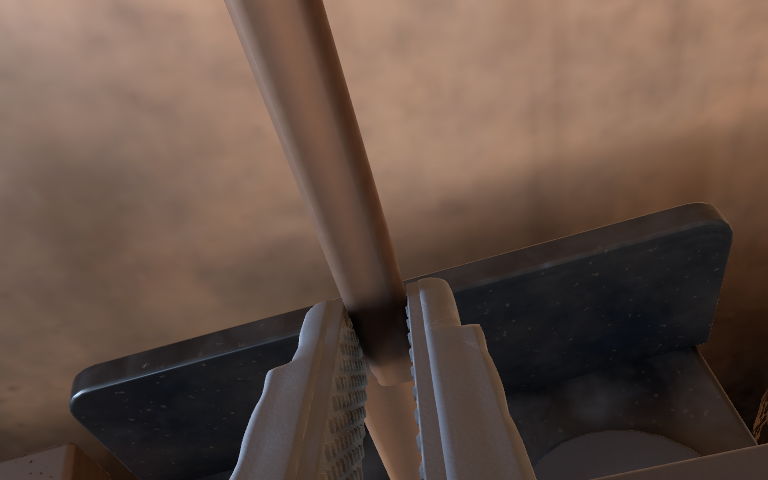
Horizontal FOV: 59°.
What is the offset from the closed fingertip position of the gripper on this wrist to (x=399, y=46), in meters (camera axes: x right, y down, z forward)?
(0.011, -0.168, 0.319)

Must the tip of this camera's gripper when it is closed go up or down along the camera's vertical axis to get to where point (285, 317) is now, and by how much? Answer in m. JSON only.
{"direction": "down", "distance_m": 0.035}

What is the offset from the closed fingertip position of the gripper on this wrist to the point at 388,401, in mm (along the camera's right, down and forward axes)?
(1, 24, 19)

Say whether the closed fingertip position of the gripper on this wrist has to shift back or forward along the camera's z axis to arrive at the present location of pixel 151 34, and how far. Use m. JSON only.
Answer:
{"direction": "forward", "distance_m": 0.280}

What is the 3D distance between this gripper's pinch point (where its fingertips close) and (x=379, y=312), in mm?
13

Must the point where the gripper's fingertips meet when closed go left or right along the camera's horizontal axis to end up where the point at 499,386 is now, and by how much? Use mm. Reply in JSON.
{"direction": "right", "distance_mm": 19}

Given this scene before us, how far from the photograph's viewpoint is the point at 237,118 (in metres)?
0.521

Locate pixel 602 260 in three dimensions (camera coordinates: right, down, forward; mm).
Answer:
(164, 15, 510)

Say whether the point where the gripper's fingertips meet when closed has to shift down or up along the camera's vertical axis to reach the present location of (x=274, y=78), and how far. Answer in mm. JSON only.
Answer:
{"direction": "up", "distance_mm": 54}

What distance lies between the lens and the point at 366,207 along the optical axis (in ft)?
0.484

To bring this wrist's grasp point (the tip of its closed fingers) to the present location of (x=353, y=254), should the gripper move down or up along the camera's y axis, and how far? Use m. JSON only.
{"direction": "up", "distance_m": 0.021}

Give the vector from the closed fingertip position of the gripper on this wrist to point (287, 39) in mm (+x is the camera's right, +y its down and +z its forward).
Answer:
(-17, -59, -66)

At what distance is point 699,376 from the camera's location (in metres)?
0.595

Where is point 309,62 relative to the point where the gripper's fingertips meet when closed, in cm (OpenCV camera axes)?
(-1.4, -5.6, -6.3)

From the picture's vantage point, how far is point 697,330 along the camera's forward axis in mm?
599

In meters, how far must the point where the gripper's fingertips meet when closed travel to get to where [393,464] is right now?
0.069

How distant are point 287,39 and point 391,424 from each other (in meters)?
0.133

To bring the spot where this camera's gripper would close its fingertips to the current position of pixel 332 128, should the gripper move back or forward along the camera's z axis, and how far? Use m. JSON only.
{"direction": "back", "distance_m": 0.052}
